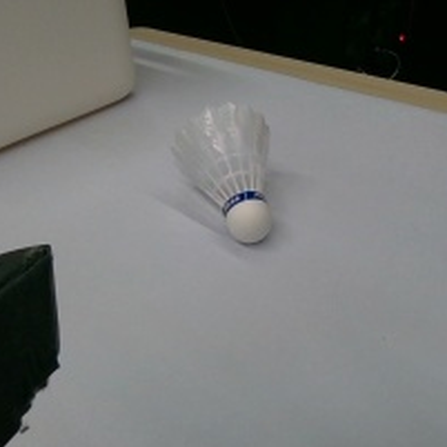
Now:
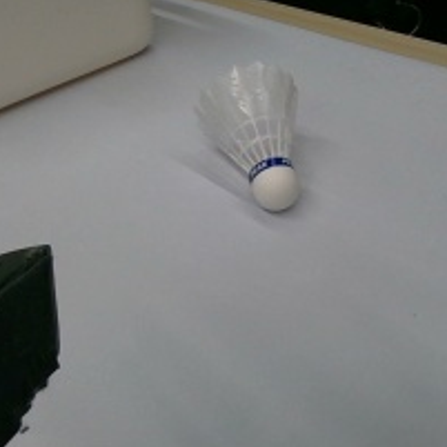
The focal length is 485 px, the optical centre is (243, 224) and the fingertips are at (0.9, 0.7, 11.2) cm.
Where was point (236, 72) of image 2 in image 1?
[209, 112]
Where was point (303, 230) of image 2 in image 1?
[277, 260]
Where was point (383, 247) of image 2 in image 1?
[355, 275]
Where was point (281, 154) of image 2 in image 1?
[253, 188]
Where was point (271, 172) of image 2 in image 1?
[243, 205]
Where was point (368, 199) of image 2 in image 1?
[340, 229]
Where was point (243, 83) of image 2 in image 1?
[216, 123]
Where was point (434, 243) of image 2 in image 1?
[406, 270]
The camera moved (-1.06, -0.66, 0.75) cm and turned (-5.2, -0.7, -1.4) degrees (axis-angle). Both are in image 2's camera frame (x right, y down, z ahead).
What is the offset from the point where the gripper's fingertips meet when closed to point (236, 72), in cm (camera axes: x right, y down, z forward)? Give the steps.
Same point in image 1: (209, 112)
Lens distortion: small, but the parallax is too slight for a reliable depth
Depth ≈ 26.9 cm
Right of the camera = (x − centre x) × depth / focal length = (236 − 243) × 26.9 / 485 = -0.4 cm
Down from the camera = (y − centre y) × depth / focal length = (72 − 224) × 26.9 / 485 = -8.4 cm
From the fingertips = (right, down, depth) − fingertips = (-0.4, -8.4, 26.9) − (0.9, 0.7, 11.2) = (-1.3, -9.1, 15.7) cm
Between the fingers? no
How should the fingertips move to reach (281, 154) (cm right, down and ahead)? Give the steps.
Same point in image 1: (253, 188)
Lens distortion: small
Without the rotation = (253, 188) rotated by (5.2, 0.7, 1.4) degrees = (261, 144)
Shift in x = 261 − 281 = -20 px
Pixels from centre = 261 − 243 = 18 px
Depth = (focal length × move right − pixels from centre × move ahead) / shift = (485 × (-1.06) − 18 × 0.75) / (-20) = (-514.1 − 13.5) / (-20) = -527.6 / (-20) = 26.4 cm
Right of the camera = (x − centre x) × depth / focal length = (281 − 243) × 26.4 / 485 = 2.1 cm
Down from the camera = (y − centre y) × depth / focal length = (154 − 224) × 26.4 / 485 = -3.8 cm
From the fingertips = (right, down, depth) − fingertips = (2.1, -3.8, 26.4) − (0.9, 0.7, 11.2) = (1.2, -4.5, 15.2) cm
Between the fingers? no
